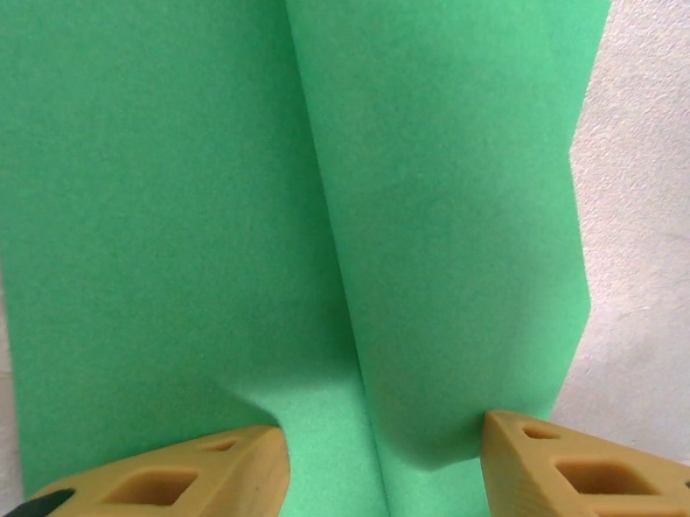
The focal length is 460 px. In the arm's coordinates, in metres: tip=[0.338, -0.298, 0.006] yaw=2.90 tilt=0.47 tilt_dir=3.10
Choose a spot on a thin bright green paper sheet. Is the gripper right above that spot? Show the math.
Thin bright green paper sheet: pixel (176, 258)
Where the gripper would land: (370, 432)
Error right in the picture: about -0.031 m
Error up in the picture: about 0.040 m
Picture right, in the arm's axes = (cos(yaw), sin(yaw)) = (cos(2.90), sin(2.90)) = (-0.971, 0.239)
Picture up, in the arm's axes = (-sin(yaw), cos(yaw)) = (-0.239, -0.971)
Move = error right * picture right + error up * picture up = -0.031 * (-0.971, 0.239) + 0.040 * (-0.239, -0.971) = (0.021, -0.046) m
Goal = tip + move = (0.338, -0.298) + (0.021, -0.046) = (0.359, -0.344) m
Distance to move = sqrt(0.021^2 + (-0.046)^2) = 0.051 m
Lined up (within 0.02 m)? 0.051 >= 0.02, so no
